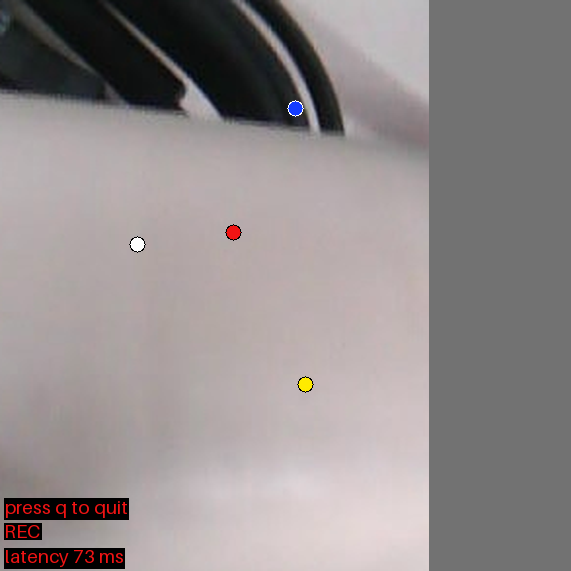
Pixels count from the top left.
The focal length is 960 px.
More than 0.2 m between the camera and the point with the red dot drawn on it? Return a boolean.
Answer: False
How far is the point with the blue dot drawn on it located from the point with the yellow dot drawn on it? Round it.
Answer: 0.09 m.
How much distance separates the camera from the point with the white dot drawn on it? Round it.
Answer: 0.08 m.
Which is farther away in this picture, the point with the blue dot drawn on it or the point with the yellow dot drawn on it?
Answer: The point with the blue dot drawn on it.
